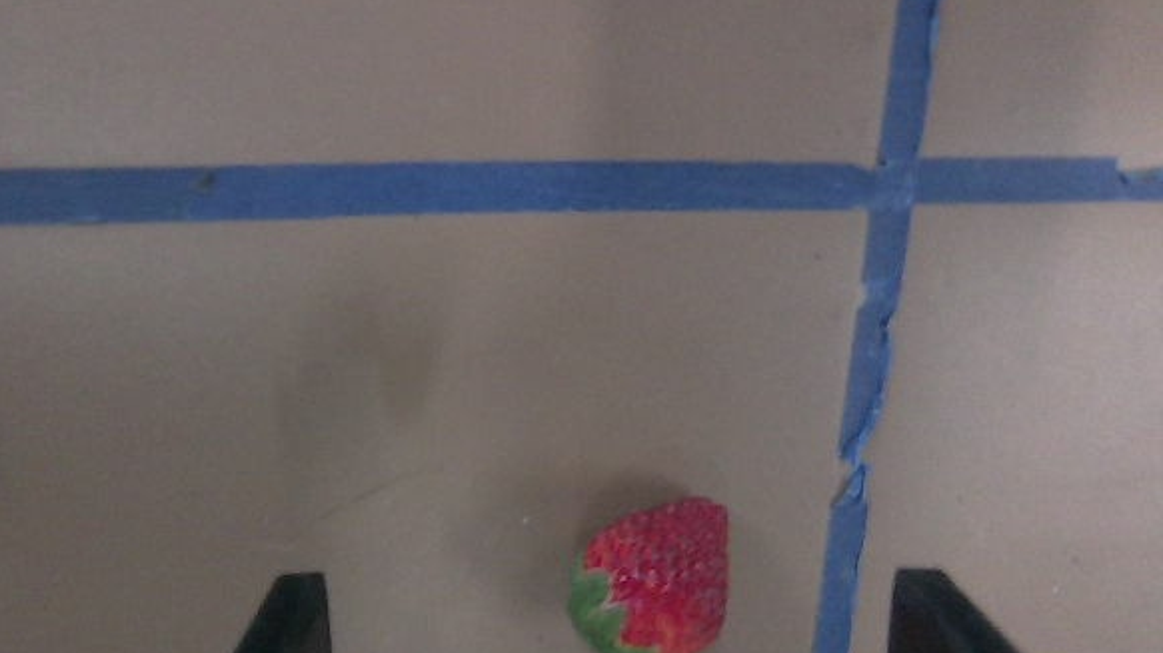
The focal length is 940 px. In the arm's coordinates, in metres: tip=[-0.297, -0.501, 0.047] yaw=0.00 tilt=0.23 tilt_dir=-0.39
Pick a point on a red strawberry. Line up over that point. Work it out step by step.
Red strawberry: pixel (650, 580)
Spot straight below the gripper: (554, 494)
Offset right in the picture ≈ 0.013 m
Offset up in the picture ≈ -0.009 m
Picture right, in the arm's axes = (cos(yaw), sin(yaw)) = (cos(0.00), sin(0.00)) = (1.000, 0.000)
Picture up, in the arm's axes = (-sin(yaw), cos(yaw)) = (0.000, 1.000)
Move = offset right × picture right + offset up × picture up = 0.013 × (1.000, 0.000) + (-0.009) × (0.000, 1.000) = (0.013, -0.009) m
New position = tip + move = (-0.297, -0.501) + (0.013, -0.009) = (-0.284, -0.510) m
Distance to move = √(0.013² + (-0.009)²) = 0.016 m
Lined up before moving (within 0.02 m)? 0.016 < 0.02, so yes
